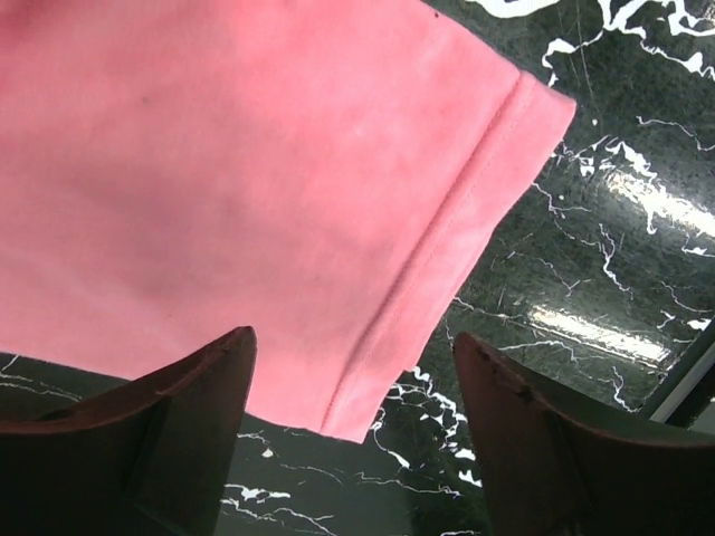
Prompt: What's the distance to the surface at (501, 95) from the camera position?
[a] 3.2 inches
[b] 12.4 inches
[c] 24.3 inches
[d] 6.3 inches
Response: d

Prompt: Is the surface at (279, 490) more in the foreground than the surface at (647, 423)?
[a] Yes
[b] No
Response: b

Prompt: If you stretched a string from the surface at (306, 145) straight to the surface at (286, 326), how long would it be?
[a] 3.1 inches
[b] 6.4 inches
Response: a

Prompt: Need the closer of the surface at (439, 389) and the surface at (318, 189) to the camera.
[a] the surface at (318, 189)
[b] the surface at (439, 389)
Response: a

